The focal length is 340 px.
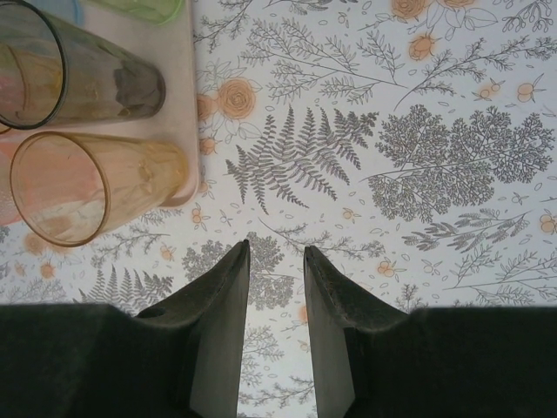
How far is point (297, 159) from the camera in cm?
33.9

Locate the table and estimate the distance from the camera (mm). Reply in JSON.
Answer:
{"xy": [435, 131], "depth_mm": 305}

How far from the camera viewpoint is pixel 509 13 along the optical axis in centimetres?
27.5

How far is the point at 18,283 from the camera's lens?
0.463m

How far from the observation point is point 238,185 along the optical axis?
0.359 m

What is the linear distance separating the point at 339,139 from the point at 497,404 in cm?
30.9

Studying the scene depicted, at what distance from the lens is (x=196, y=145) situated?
1.152ft

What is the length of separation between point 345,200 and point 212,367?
0.281 metres

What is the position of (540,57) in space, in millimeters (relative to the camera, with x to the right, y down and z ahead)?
(212, -122, 276)

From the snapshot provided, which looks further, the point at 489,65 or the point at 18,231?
the point at 18,231

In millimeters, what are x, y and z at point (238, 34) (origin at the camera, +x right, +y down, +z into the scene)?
(-40, -166, 327)

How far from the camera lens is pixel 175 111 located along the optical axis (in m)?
0.354

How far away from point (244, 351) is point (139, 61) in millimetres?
328

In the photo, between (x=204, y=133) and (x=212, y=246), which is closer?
(x=204, y=133)

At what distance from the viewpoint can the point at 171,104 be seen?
353mm

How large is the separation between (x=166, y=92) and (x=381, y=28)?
21.6 centimetres

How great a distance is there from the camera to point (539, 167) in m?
0.293

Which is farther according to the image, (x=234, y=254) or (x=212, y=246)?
(x=212, y=246)
